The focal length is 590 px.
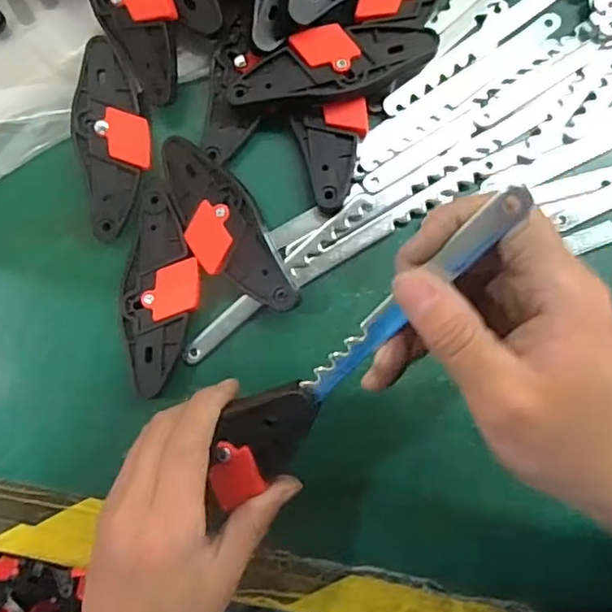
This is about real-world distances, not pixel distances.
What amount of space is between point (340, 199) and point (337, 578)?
0.715ft

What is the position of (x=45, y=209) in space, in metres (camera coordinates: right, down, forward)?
(-0.171, -0.063, 0.369)

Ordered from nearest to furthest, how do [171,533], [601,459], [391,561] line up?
[601,459] < [171,533] < [391,561]

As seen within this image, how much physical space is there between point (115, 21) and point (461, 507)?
0.357m

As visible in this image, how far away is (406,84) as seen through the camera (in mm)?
372

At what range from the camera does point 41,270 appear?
0.368m

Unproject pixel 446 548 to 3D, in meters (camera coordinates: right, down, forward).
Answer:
(0.077, 0.135, 0.356)

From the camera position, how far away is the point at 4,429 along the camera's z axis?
36.4cm

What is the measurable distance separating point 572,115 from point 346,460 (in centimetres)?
24.6

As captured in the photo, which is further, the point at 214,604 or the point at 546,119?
the point at 546,119

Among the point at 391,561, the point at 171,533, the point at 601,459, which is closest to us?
the point at 601,459

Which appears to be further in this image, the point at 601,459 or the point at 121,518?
the point at 121,518

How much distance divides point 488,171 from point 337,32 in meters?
0.124

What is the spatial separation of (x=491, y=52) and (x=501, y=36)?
0.041ft

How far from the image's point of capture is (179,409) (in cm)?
29.6

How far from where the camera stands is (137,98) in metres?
0.359

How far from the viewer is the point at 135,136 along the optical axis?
0.360 meters

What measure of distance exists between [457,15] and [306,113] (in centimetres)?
11.4

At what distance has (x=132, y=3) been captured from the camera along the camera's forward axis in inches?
13.50

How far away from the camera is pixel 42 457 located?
36.0 cm

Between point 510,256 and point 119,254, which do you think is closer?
point 510,256

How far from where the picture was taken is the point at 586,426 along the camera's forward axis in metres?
0.224

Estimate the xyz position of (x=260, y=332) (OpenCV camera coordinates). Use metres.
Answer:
(-0.029, 0.015, 0.363)
